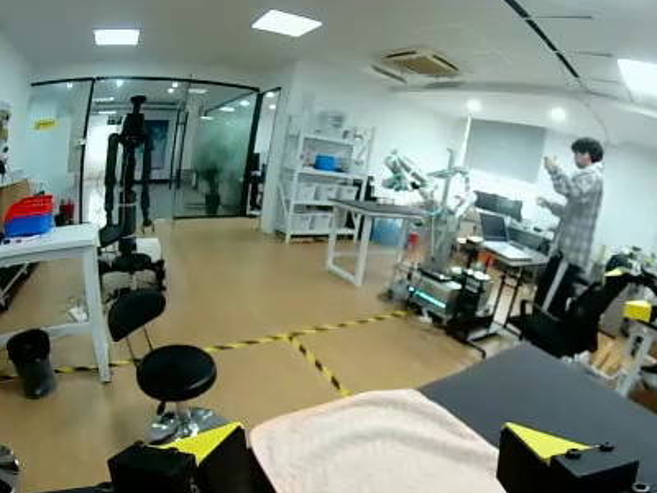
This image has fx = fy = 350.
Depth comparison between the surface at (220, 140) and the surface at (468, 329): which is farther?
the surface at (220, 140)
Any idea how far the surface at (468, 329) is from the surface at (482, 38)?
7.9 ft
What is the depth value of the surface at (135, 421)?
3.8 ft
